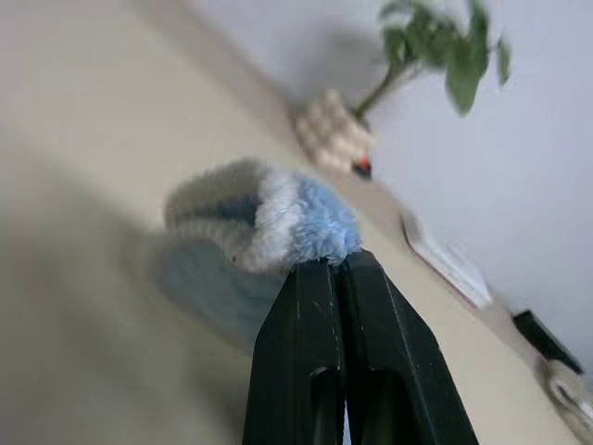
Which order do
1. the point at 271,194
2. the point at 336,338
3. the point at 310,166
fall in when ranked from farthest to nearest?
the point at 310,166 > the point at 271,194 > the point at 336,338

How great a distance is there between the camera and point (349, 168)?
1.787ft

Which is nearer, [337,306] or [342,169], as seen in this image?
[337,306]

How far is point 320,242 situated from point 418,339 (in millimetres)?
28

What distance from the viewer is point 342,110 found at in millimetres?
485

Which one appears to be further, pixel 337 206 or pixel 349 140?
pixel 349 140

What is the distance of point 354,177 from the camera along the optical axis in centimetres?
58.0

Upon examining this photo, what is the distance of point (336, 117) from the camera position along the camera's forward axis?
1.599 feet

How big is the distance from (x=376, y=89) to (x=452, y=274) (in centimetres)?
31.4

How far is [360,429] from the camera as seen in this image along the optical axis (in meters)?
0.06

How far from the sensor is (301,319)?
0.214 feet

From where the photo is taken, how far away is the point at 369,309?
6.8cm

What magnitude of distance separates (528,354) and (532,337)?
0.177 feet

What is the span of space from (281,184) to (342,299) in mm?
32

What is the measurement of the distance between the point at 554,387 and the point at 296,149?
57.7 centimetres

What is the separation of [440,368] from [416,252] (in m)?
0.53

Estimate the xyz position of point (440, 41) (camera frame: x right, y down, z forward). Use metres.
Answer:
(0.165, -0.211, 0.415)

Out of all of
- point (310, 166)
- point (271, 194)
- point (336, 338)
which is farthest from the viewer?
point (310, 166)

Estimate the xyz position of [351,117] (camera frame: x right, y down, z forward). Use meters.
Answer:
(0.072, -0.141, 0.479)

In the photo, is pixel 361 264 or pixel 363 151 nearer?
pixel 361 264

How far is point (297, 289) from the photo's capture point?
0.07 m

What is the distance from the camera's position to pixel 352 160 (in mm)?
535

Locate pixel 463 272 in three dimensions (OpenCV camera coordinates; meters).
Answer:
(0.279, 0.080, 0.608)
